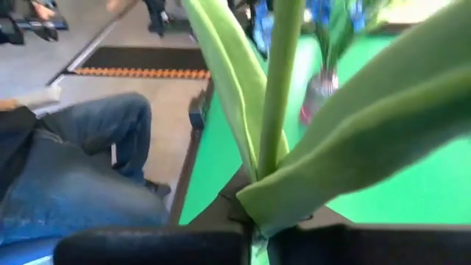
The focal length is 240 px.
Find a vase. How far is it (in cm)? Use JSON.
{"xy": [322, 85], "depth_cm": 44.1}
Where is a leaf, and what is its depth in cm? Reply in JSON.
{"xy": [239, 78], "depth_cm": 9.5}
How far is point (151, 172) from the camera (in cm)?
143.1
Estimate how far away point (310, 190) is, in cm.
6.3
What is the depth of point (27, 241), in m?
0.602
